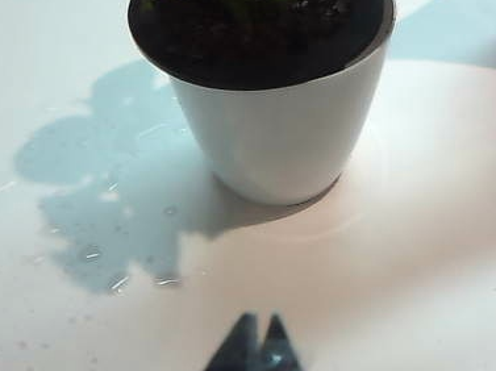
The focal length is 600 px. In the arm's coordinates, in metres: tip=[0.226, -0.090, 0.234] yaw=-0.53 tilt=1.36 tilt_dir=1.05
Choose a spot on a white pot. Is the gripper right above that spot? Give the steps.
White pot: at (280, 124)
Spot straight below the gripper: below the picture
Offset right in the picture ≈ -0.013 m
Offset up in the picture ≈ 0.169 m
Picture right, in the arm's axes = (cos(yaw), sin(yaw)) = (cos(-0.53), sin(-0.53)) = (0.863, -0.506)
Picture up, in the arm's axes = (-sin(yaw), cos(yaw)) = (0.506, 0.863)
Move = offset right × picture right + offset up × picture up = -0.013 × (0.863, -0.506) + 0.169 × (0.506, 0.863) = (0.074, 0.152) m
New position = tip + move = (0.226, -0.090) + (0.074, 0.152) = (0.300, 0.062) m
Distance to move = √(0.074² + 0.152²) = 0.169 m
Lined up (within 0.02 m)? 0.169 ≥ 0.02, so no
